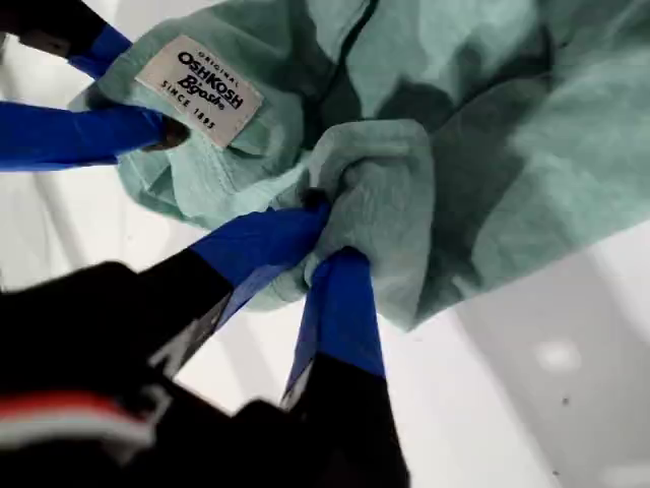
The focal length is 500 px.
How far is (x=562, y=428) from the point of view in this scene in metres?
0.168

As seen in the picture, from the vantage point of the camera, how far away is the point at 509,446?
0.182 meters

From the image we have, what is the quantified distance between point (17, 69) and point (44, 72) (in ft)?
0.125

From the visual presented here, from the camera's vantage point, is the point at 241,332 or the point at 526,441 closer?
the point at 526,441

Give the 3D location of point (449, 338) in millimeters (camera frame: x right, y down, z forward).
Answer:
(47, 35, 185)

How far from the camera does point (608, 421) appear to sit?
157 mm

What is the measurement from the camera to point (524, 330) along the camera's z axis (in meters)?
0.167

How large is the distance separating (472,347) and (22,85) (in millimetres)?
347

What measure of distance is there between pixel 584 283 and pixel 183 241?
7.91 inches

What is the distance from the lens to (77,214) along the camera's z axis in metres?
0.345

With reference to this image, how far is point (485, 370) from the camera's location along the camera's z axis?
0.179 meters

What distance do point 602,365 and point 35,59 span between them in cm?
36.3

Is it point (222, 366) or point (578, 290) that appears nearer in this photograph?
point (578, 290)

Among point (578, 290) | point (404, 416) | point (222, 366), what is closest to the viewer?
point (578, 290)

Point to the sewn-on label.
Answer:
(199, 87)

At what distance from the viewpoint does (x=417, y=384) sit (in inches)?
7.89

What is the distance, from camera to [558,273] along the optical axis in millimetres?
155

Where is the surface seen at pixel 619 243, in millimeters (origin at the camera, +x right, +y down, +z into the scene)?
(85, 0, 143)
